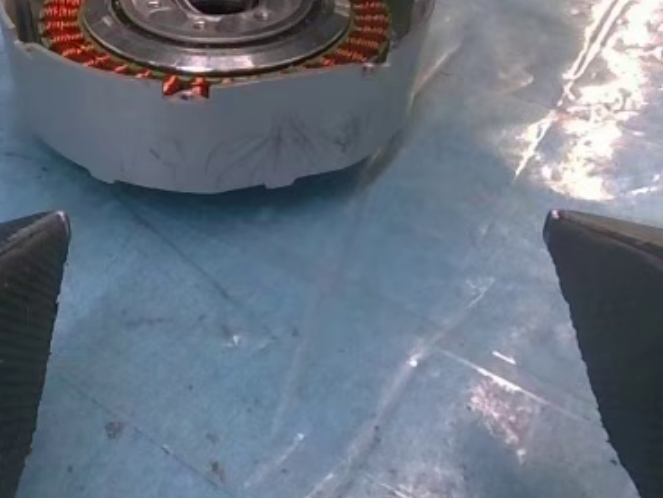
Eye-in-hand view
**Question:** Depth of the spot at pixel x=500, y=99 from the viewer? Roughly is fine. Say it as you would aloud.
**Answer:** Seven inches

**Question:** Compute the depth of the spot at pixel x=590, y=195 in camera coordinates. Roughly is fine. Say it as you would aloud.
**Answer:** Six inches

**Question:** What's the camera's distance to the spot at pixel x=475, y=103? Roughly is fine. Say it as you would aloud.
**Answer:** Seven inches

